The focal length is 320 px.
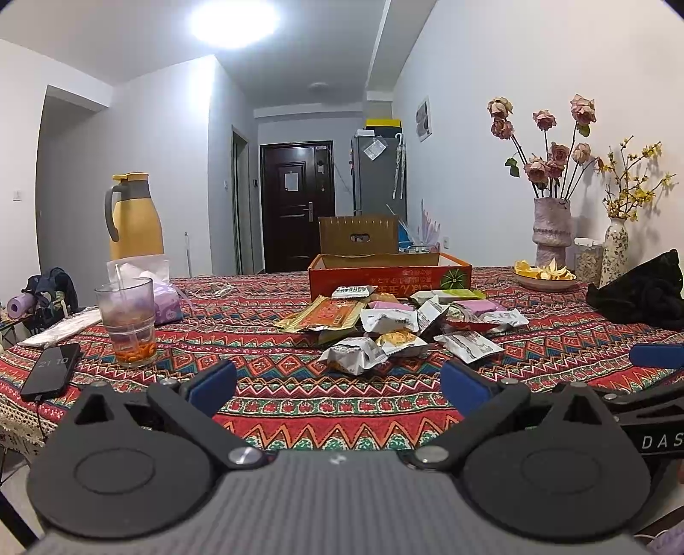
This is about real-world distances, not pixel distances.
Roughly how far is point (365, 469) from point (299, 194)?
5.182 m

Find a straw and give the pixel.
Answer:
[119,281]

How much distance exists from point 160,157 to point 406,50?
266.9cm

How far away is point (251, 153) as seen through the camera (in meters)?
4.451

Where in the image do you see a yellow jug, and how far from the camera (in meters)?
(135, 218), 0.600 meters

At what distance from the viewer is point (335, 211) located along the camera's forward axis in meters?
5.072

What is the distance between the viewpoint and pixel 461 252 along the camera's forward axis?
6.377 ft

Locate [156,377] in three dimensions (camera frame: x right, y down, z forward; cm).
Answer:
(-21.8, 11.2, 32.5)

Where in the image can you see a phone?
(51, 376)

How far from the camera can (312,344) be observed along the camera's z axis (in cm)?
43.6

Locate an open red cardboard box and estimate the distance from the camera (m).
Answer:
[391,273], 0.614 m

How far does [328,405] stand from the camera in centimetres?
28.6

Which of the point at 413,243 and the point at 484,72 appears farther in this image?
the point at 413,243

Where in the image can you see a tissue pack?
(165, 295)

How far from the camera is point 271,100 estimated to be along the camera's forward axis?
163.90 inches

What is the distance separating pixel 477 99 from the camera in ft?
4.687

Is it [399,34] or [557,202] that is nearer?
[557,202]

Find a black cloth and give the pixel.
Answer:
(641, 295)

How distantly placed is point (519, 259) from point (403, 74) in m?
2.686

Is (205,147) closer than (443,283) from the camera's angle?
No

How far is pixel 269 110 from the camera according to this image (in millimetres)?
4436

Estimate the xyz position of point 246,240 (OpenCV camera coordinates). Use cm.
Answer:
(-129.8, -61.0, 432.6)

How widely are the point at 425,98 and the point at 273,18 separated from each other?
1.531m
